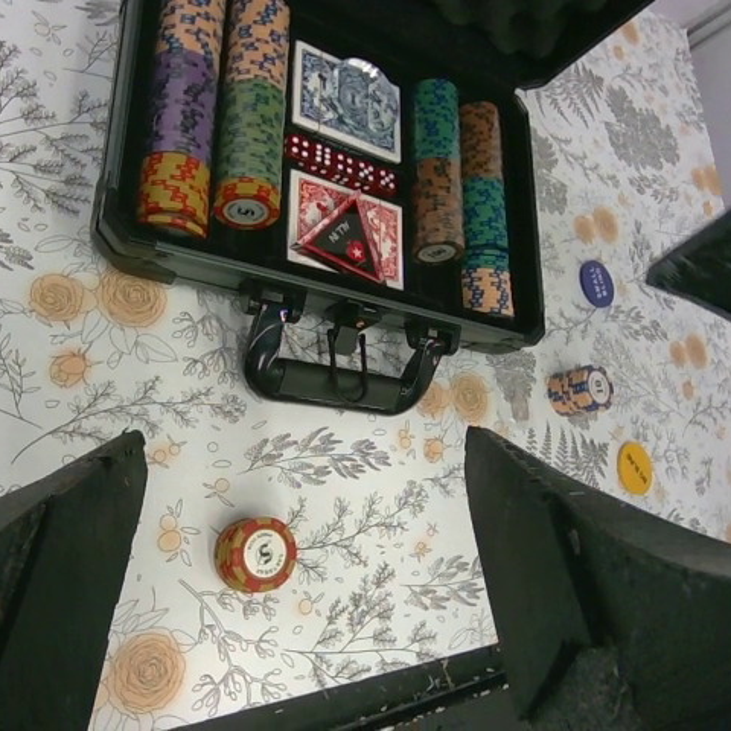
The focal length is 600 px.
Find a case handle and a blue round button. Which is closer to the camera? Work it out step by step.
Case handle: pixel (340, 373), depth ≈ 37.6 cm
Blue round button: pixel (594, 280), depth ≈ 57.4 cm
Depths: 37.6 < 57.4
Closer to the camera: case handle
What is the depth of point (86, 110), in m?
0.349
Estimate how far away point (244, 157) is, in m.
0.346
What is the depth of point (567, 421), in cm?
51.4
